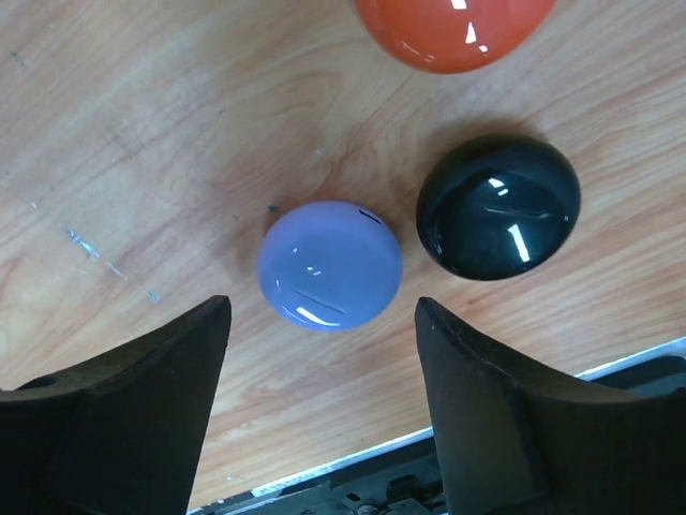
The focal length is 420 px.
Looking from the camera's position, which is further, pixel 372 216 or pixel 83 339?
pixel 83 339

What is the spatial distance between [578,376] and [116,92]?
0.223 m

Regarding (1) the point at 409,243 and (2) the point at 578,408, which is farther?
(1) the point at 409,243

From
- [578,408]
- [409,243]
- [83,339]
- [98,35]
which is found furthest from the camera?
[83,339]

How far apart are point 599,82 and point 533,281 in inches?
2.96

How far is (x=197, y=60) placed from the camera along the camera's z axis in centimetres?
11.6

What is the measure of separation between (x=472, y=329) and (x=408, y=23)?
78 millimetres

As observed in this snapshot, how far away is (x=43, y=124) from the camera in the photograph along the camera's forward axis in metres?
0.125

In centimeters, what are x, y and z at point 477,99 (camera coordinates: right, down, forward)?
(4.1, -4.6, 12.3)

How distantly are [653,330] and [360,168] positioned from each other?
152 mm

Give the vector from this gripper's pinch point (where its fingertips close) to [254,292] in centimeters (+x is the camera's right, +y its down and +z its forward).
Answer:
(-2.7, -0.5, 1.6)

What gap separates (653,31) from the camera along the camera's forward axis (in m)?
0.113

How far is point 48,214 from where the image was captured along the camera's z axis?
0.470 ft

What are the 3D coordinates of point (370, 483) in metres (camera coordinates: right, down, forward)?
(0.018, 0.134, 0.243)

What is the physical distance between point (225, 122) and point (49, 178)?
0.063 metres

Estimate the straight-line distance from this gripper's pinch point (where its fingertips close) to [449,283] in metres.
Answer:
0.053

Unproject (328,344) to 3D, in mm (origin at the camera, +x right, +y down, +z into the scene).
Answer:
(-5, 40, 184)

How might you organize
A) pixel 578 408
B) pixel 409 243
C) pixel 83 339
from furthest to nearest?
pixel 83 339 > pixel 409 243 > pixel 578 408

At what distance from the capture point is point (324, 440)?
0.750ft

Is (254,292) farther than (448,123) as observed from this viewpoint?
Yes

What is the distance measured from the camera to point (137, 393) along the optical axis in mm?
83

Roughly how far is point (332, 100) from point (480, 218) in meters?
0.056

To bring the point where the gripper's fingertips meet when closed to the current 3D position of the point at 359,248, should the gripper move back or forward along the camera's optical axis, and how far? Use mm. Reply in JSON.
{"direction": "back", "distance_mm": 19}

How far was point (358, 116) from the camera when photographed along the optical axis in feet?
0.412

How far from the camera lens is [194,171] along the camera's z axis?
13.5cm

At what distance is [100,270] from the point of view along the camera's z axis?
0.158m

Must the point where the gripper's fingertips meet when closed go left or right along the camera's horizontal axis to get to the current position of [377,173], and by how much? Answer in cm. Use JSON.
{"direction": "right", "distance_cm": 1.9}
